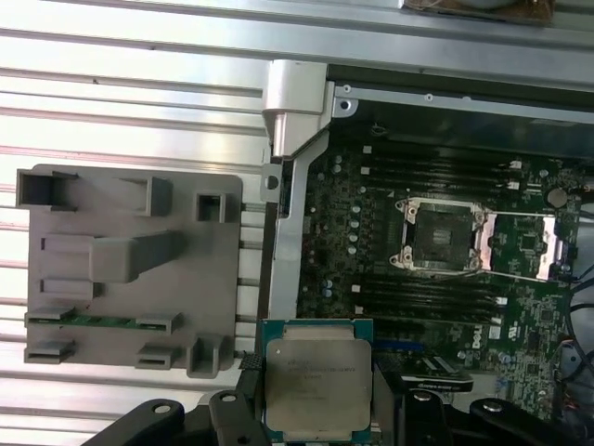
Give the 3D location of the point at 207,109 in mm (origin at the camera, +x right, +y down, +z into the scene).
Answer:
(-92, -124, 383)

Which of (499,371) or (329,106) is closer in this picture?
(329,106)

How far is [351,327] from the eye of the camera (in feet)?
0.52

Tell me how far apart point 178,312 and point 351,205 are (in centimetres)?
21.1

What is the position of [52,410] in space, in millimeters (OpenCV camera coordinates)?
(-265, 198, 396)

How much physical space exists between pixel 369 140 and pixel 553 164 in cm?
19.3

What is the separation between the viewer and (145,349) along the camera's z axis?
0.38 meters

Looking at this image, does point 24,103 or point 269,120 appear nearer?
point 269,120

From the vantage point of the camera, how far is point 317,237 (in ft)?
1.22

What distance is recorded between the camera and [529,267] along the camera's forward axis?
380 mm

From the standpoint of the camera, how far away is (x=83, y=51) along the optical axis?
37.7 cm

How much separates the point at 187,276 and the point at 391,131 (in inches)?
9.81

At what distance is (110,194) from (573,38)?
0.52 meters

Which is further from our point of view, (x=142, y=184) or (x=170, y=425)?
(x=142, y=184)

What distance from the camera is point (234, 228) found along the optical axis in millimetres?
384

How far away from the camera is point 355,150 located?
37.0cm

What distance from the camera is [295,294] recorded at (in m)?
0.22
